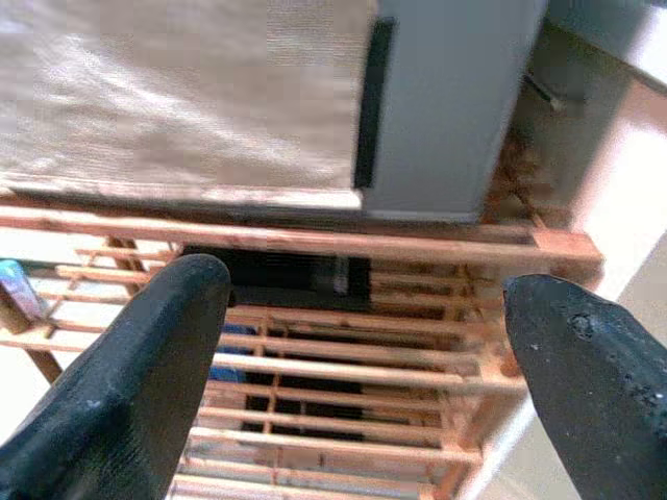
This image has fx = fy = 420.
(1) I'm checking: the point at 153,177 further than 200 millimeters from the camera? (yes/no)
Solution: Yes
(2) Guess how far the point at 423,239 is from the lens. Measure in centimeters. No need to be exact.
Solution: Looks like 34 centimeters.
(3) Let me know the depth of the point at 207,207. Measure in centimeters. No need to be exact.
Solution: Close to 34 centimeters.
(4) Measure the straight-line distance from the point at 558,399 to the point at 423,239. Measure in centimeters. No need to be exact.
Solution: Just about 27 centimeters.
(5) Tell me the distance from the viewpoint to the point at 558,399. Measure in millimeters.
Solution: Around 79 millimeters.
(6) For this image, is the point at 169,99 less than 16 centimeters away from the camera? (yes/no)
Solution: No
